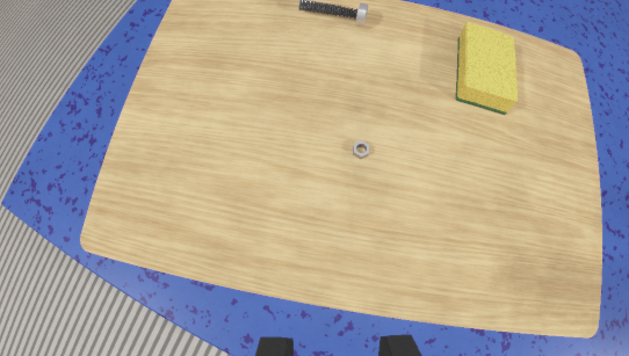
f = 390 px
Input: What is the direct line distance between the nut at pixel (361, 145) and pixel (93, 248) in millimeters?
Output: 309
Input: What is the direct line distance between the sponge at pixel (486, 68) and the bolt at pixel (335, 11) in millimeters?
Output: 193
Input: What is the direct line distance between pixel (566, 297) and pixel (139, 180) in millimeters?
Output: 491
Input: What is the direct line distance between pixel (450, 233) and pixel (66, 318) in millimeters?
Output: 1206
